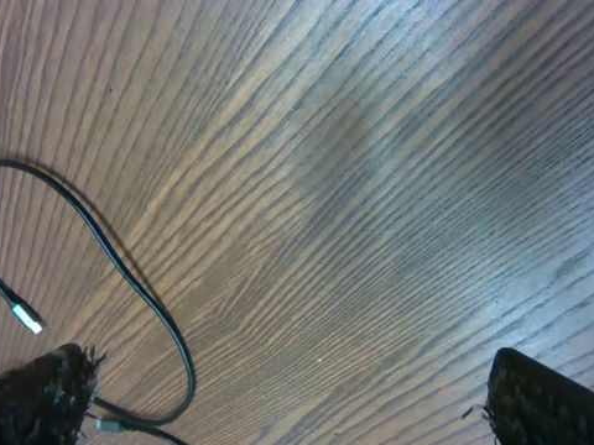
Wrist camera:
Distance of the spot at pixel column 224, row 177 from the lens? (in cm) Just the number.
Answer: 21.8
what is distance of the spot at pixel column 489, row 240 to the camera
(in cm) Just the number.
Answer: 18.5
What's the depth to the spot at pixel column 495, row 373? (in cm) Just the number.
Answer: 9.4
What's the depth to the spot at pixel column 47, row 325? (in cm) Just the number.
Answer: 34.0
